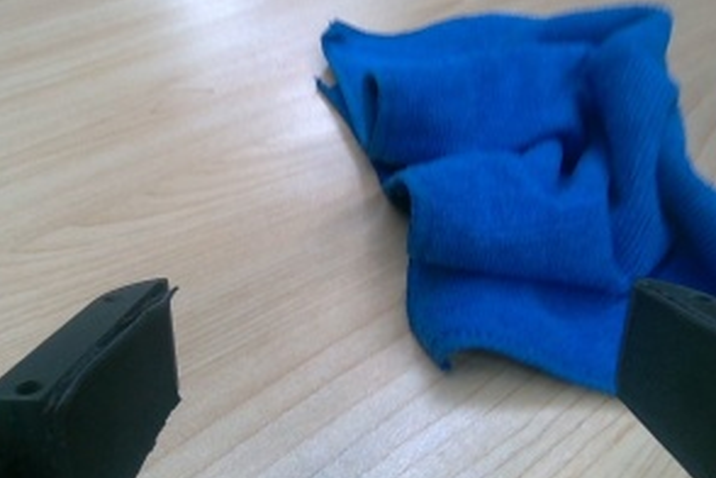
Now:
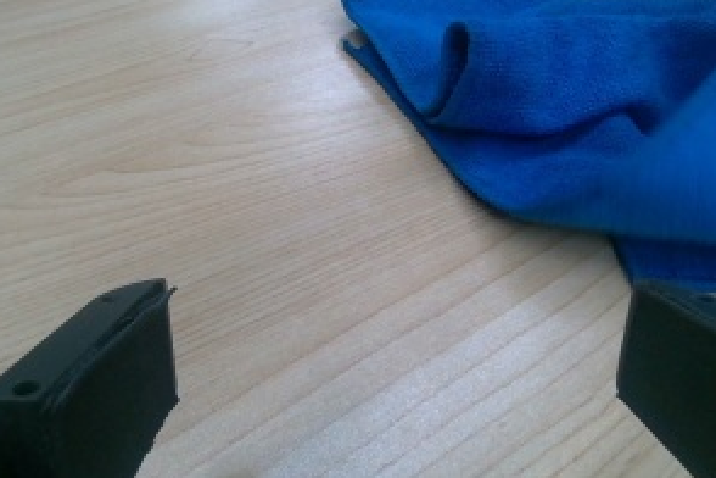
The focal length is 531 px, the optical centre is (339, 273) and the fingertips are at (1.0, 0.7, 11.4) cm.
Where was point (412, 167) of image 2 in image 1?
[361, 204]
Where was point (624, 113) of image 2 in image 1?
[555, 140]
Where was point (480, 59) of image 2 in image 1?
[394, 104]
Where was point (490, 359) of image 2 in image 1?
[430, 390]
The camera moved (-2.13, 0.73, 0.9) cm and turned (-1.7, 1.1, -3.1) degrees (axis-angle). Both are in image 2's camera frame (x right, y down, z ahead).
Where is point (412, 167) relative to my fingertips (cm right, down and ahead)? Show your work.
In image 1: (361, 204)
Lens distortion: small
Corrected for the turn = (361, 204) rotated by (1.7, -1.1, 3.1) degrees = (355, 189)
Shift in x = 355 − 412 = -57 px
Pixels from centre = 355 − 339 = 16 px
Depth = (focal length × move right − pixels from centre × move ahead) ÷ shift = (531 × (-2.13) − 16 × 0.9) ÷ (-57) = (-1131.03 − 14.4) ÷ (-57) = -1145.43 ÷ (-57) = 20.1 cm
Right of the camera = (x − centre x) × depth ÷ focal length = (412 − 339) × 20.1 ÷ 531 = 2.8 cm
Down from the camera = (y − centre y) × depth ÷ focal length = (167 − 273) × 20.1 ÷ 531 = -4.0 cm
From the fingertips = (right, down, depth) − fingertips = (2.8, -4.0, 20.1) − (1.0, 0.7, 11.4) = (1.8, -4.7, 8.7) cm
Is that point where the fingertips would close? no
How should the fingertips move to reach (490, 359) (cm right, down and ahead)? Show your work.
In image 1: (430, 390)
Lens distortion: small
Corrected for the turn = (430, 390) rotated by (1.7, -1.1, 3.1) degrees = (413, 378)
Shift in x = 413 − 490 = -77 px
Pixels from centre = 413 − 339 = 74 px
Depth = (focal length × move right − pixels from centre × move ahead) ÷ shift = (531 × (-2.13) − 74 × 0.9) ÷ (-77) = (-1131.03 − 66.6) ÷ (-77) = -1197.63 ÷ (-77) = 15.6 cm
Right of the camera = (x − centre x) × depth ÷ focal length = (490 − 339) × 15.6 ÷ 531 = 4.4 cm
Down from the camera = (y − centre y) × depth ÷ focal length = (359 − 273) × 15.6 ÷ 531 = 2.5 cm
From the fingertips = (right, down, depth) − fingertips = (4.4, 2.5, 15.6) − (1.0, 0.7, 11.4) = (3.4, 1.8, 4.2) cm
Is that point where the fingertips would close? no
